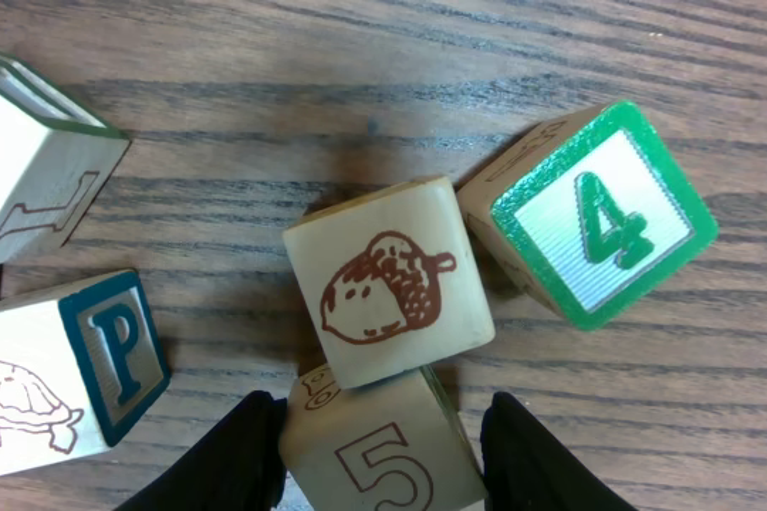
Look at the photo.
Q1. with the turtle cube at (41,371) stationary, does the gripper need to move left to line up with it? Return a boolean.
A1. true

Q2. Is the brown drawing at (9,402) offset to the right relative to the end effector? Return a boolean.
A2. false

